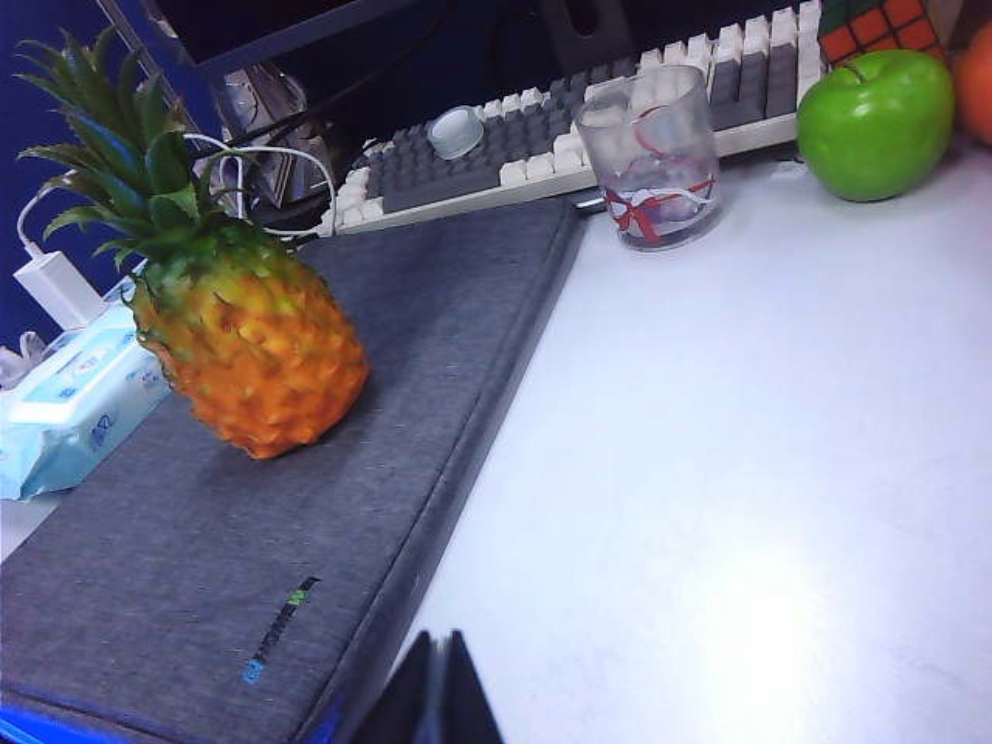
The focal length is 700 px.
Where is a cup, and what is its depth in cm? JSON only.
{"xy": [651, 155], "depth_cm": 41.7}
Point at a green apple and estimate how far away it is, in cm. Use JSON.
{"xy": [871, 123], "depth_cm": 37.3}
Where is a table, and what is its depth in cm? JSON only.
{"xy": [744, 513], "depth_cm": 28.8}
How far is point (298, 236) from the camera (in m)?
0.710
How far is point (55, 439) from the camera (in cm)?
48.1
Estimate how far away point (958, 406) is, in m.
0.288
